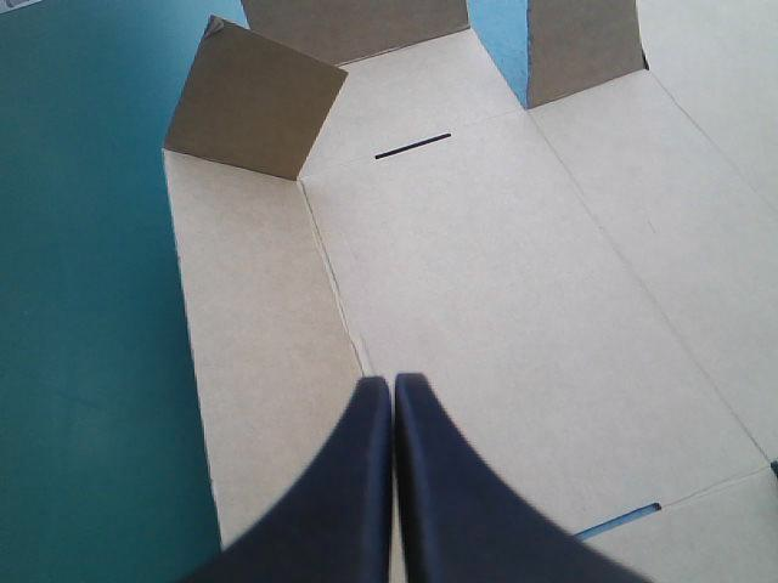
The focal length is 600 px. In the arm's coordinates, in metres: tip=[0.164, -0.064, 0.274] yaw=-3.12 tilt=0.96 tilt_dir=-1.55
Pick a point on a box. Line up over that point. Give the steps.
Box: pixel (486, 279)
Where the gripper would land: (393, 569)
Error right in the image ≈ 0.065 m
Error up in the image ≈ 0.162 m
Image right, in the arm's axes = (cos(yaw), sin(yaw)) = (cos(-3.12), sin(-3.12)) = (-1.000, -0.022)
Image up, in the arm's axes = (-sin(yaw), cos(yaw)) = (0.022, -1.000)
Move = error right × image right + error up × image up = 0.065 × (-1.000, -0.022) + 0.162 × (0.022, -1.000) = (-0.061, -0.163) m
Goal = tip + move = (0.164, -0.064) + (-0.061, -0.163) = (0.103, -0.227) m
Length of the move = √((-0.061)² + (-0.163)²) = 0.174 m
Lined up already (within 0.02 m)? 0.174 ≥ 0.02, so no
